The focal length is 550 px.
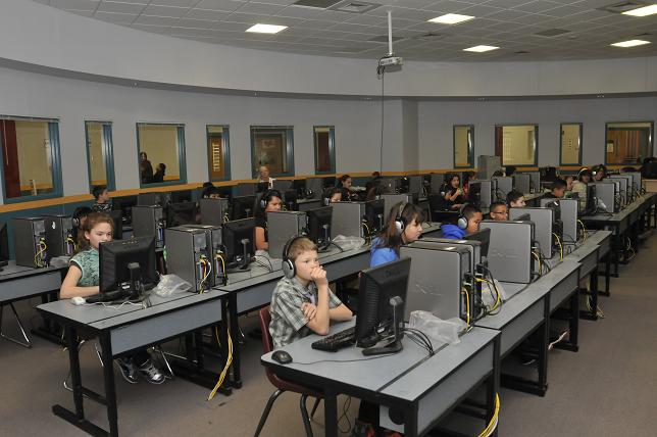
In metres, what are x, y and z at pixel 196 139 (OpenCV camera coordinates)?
(-2.52, -1.51, 10.55)

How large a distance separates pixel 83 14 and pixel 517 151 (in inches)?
440

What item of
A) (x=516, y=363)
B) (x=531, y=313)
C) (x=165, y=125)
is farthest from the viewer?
(x=165, y=125)

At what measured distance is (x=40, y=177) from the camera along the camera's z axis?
330 inches

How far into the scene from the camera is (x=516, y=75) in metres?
12.9

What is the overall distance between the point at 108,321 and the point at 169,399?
0.93 meters

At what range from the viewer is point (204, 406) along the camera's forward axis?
3.65 meters

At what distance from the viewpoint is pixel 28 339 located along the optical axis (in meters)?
5.04

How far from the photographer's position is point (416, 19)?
8328 millimetres

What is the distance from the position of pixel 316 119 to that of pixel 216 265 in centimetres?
917

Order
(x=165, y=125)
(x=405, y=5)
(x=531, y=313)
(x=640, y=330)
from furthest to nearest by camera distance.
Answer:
(x=165, y=125), (x=405, y=5), (x=640, y=330), (x=531, y=313)

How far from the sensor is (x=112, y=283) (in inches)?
134

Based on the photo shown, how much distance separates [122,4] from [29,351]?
4.43 meters

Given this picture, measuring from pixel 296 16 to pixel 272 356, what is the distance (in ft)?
21.3

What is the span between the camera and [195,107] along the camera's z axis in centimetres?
1051

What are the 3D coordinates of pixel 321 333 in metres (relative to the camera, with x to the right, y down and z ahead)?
(-0.03, 0.58, 2.81)

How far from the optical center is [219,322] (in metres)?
3.76

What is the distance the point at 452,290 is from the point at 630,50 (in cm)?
1127

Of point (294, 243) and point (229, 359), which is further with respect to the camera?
point (229, 359)

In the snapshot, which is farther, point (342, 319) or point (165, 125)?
point (165, 125)

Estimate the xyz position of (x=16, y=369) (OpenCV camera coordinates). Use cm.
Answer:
(-249, 120, 443)

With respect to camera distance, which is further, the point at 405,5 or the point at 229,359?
the point at 405,5

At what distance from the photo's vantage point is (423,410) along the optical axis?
7.22 feet
